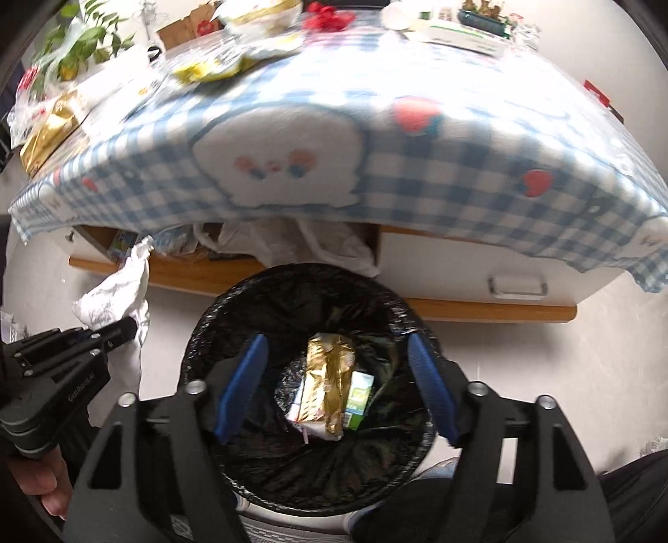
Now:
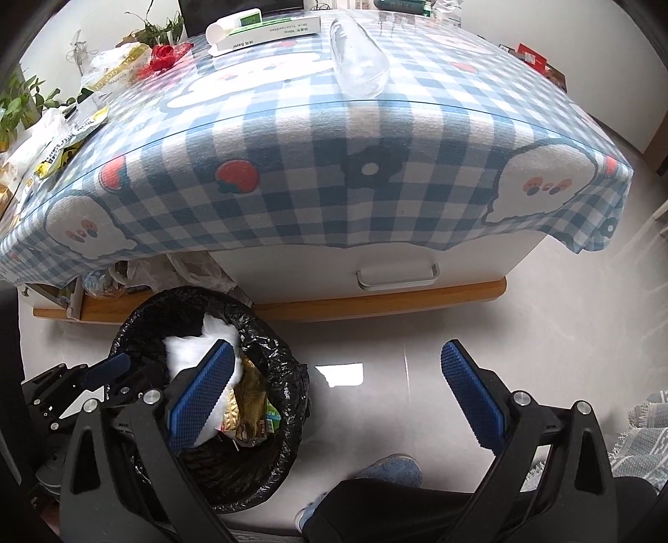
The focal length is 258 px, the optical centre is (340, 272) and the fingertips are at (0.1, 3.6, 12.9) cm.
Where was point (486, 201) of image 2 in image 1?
[623, 244]
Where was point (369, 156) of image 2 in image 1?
[599, 201]
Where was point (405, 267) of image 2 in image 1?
[524, 281]
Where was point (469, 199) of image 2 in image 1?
[617, 240]
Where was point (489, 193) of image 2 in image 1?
[627, 239]
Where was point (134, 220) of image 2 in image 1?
[395, 176]
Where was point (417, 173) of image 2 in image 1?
[607, 219]
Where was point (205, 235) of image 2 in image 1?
[452, 217]
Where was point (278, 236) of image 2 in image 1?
[504, 236]
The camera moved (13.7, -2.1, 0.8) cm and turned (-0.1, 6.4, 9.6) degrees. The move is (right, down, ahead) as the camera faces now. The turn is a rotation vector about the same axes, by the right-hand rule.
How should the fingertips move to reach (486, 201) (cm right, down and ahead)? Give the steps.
In image 1: (623, 244)
Lens distortion: too large to triangulate
Depth by eye ≈ 13.9 cm
Right of the camera ≈ 9.2 cm
Down from the camera ≈ -4.5 cm
From the fingertips = (right, down, depth) − fingertips = (9.2, -4.5, 13.9) − (0.1, 3.6, 12.9) = (9.1, -8.1, 1.0) cm
Between the fingers? no
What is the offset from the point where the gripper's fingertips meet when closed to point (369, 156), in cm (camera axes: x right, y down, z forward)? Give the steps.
In image 1: (599, 201)
Lens distortion: too large to triangulate
Depth by eye ≈ 11.0 cm
Right of the camera ≈ 1.3 cm
Down from the camera ≈ -5.4 cm
From the fingertips = (right, down, depth) − fingertips = (1.3, -5.4, 11.0) − (0.1, 3.6, 12.9) = (1.2, -9.0, -1.9) cm
Between the fingers? no
